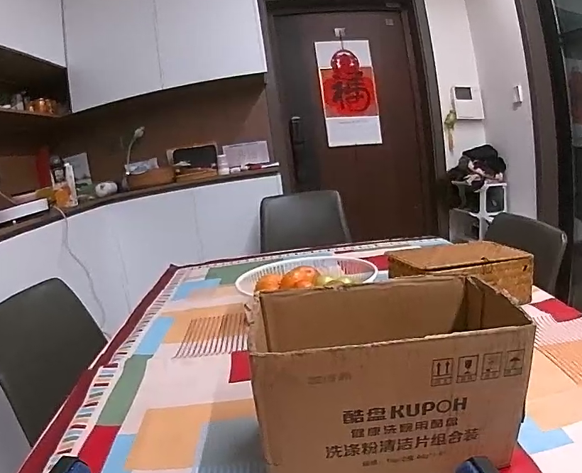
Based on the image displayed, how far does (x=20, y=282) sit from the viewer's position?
1226 mm

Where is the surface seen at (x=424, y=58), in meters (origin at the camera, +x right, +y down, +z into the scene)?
(0.786, -1.098, 2.390)

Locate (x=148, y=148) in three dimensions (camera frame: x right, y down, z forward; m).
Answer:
(-0.789, -0.523, 2.362)

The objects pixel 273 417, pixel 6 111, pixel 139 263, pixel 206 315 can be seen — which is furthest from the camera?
pixel 139 263

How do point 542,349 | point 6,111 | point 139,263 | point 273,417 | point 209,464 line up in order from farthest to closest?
point 139,263 → point 6,111 → point 542,349 → point 209,464 → point 273,417

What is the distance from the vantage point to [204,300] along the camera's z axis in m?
0.96

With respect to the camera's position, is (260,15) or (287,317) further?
(260,15)

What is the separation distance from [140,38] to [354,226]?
1.66 m

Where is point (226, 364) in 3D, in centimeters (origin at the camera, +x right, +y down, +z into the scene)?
(-9.6, 18.8, 62.2)

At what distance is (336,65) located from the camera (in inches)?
100.14

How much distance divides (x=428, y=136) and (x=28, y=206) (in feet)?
7.10

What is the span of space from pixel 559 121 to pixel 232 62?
159.2 centimetres

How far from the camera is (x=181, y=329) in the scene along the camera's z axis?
79.0 centimetres

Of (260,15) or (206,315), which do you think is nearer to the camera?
(206,315)

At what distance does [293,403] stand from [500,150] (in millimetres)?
2397

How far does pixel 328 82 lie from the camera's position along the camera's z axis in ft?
8.40

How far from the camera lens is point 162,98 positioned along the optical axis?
88.05 inches

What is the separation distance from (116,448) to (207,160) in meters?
2.04

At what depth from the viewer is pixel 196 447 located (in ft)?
1.41

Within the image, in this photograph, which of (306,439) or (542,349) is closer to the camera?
(306,439)

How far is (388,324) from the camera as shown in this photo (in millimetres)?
451

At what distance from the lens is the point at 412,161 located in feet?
8.75

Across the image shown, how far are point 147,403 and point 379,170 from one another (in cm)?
235.2
